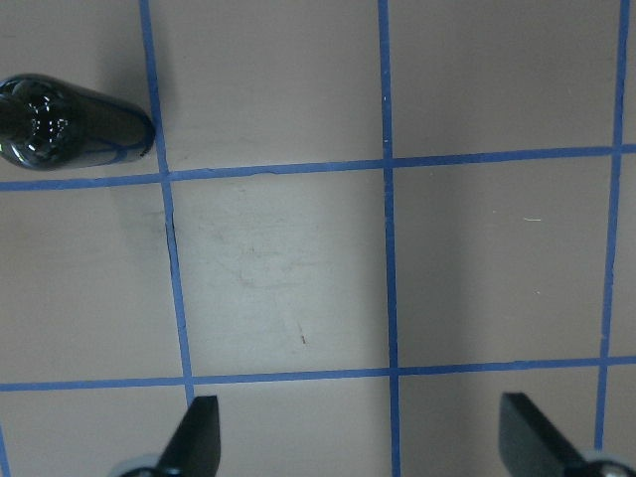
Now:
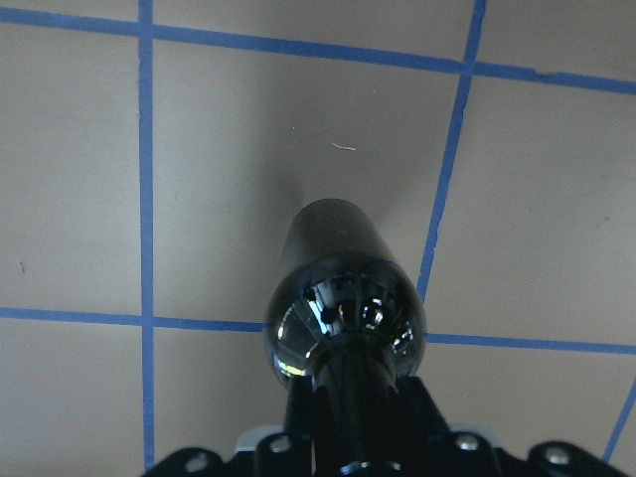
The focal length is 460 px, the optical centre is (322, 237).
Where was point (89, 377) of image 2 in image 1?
[349, 424]
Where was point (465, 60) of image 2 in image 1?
[614, 144]
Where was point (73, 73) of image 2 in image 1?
[339, 199]
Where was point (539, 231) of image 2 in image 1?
out of view
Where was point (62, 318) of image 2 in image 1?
[329, 377]
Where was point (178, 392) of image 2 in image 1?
[417, 429]
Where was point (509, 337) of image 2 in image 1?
out of view
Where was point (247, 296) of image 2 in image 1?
[468, 343]
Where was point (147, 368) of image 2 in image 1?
[393, 411]
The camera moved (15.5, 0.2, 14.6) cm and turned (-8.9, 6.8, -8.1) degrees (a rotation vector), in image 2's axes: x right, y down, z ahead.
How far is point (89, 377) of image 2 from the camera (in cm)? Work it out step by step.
Same point in image 1: (349, 424)
Lens distortion: small
Corrected for the turn = (349, 424) rotated by (8.9, -6.8, 8.1) degrees = (274, 344)
Shift in x = 274 − 89 = 185 px
Pixels from centre = 274 − 322 = -48 px
Depth = (focal length × move right − pixels from centre × move ahead) ÷ shift = (460 × 15.5 − (-48) × 14.6) ÷ 185 = (7130 − (-700.8)) ÷ 185 = 7830.8 ÷ 185 = 42.3 cm
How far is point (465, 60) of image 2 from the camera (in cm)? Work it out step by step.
Same point in image 1: (614, 144)
Lens distortion: small
Corrected for the turn = (614, 144) rotated by (8.9, -6.8, 8.1) degrees = (566, 114)
Shift in x = 566 − 465 = 101 px
Pixels from centre = 566 − 322 = 244 px
Depth = (focal length × move right − pixels from centre × move ahead) ÷ shift = (460 × 15.5 − 244 × 14.6) ÷ 101 = (7130 − 3562.4) ÷ 101 = 3567.6 ÷ 101 = 35.3 cm
